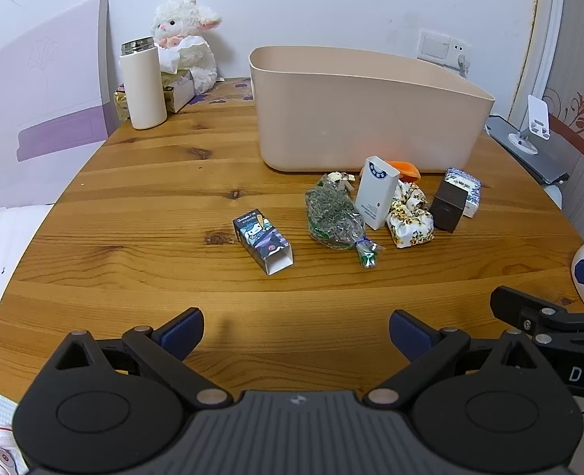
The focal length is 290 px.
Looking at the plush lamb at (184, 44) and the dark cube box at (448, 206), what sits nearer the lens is the dark cube box.
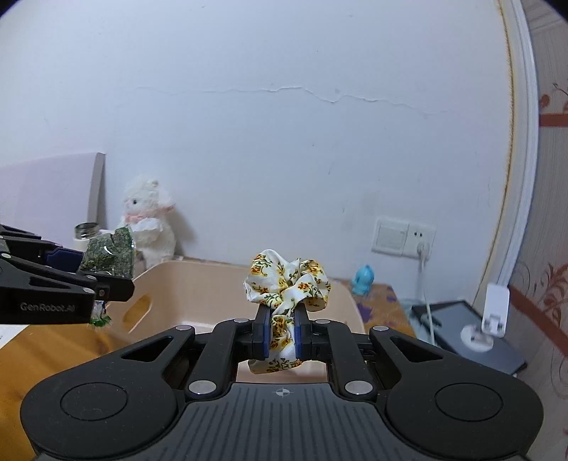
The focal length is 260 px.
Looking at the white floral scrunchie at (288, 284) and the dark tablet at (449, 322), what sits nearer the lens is the white floral scrunchie.
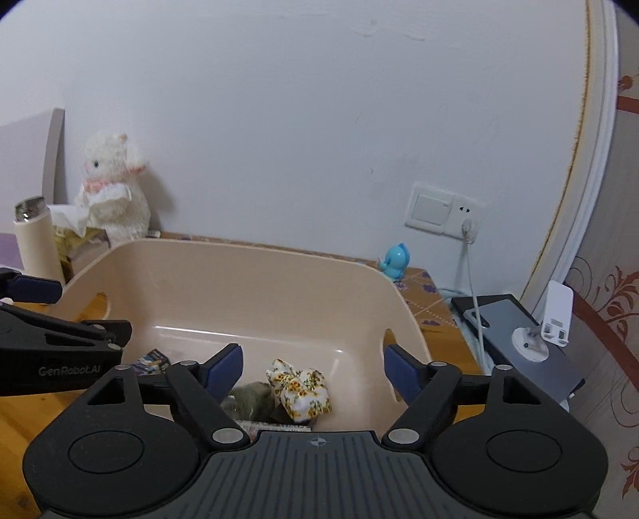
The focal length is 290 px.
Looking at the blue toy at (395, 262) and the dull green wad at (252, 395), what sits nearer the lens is the dull green wad.
